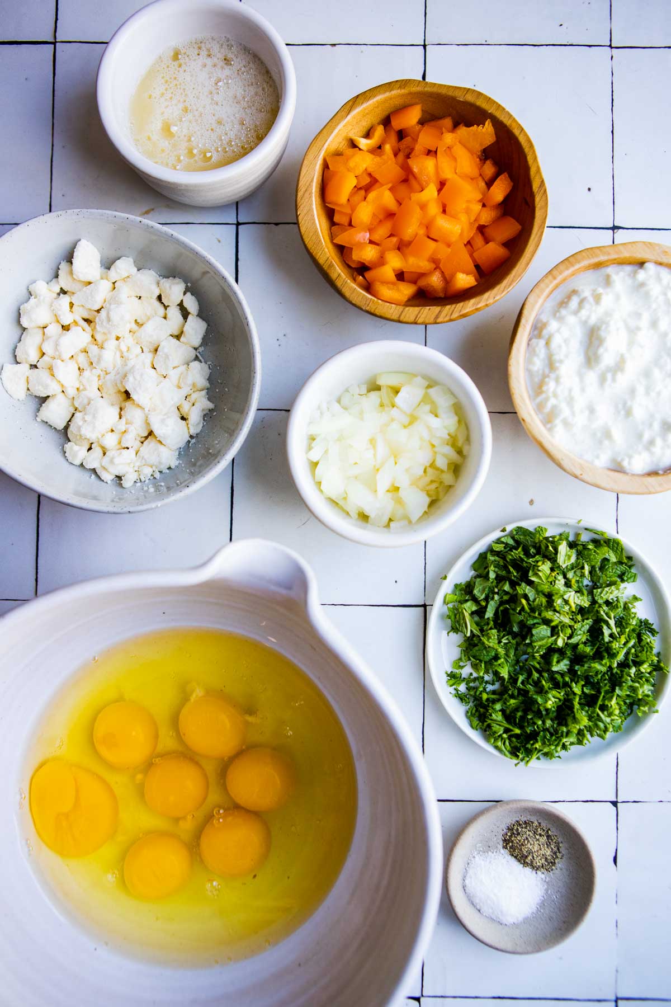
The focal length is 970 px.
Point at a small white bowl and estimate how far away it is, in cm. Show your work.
Position in the image: (361, 373)
Endpoints: (353, 347), (430, 537)
Apparent size = sqrt((430 - 353)**2 + (537 - 347)**2) = 205 px
Physical size ~ 10.1 cm
Distance from the camera = focal length * physical size / apparent size = 970 * 10.1 / 205 = 47.8 cm
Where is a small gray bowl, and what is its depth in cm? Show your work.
Position in the image: (560, 881)
Endpoints: (485, 809), (560, 941)
Apparent size = sqrt((560 - 485)**2 + (941 - 809)**2) = 152 px
Physical size ~ 8.1 cm
Distance from the camera = focal length * physical size / apparent size = 970 * 8.1 / 152 = 51.7 cm
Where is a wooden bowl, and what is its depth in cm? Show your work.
Position in the image: (433, 107)
Endpoints: (298, 186), (546, 203)
Apparent size = sqrt((546 - 298)**2 + (203 - 186)**2) = 249 px
Physical size ~ 12.4 cm
Distance from the camera = focal length * physical size / apparent size = 970 * 12.4 / 249 = 48.3 cm
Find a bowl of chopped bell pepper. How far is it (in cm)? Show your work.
Position in the image: (420, 201)
Endpoints: (298, 186), (546, 216)
Apparent size = sqrt((546 - 298)**2 + (216 - 186)**2) = 250 px
Physical size ~ 12.6 cm
Distance from the camera = focal length * physical size / apparent size = 970 * 12.6 / 250 = 48.9 cm
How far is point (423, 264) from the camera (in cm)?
49.1
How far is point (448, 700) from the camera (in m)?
0.520
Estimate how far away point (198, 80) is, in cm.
50.0
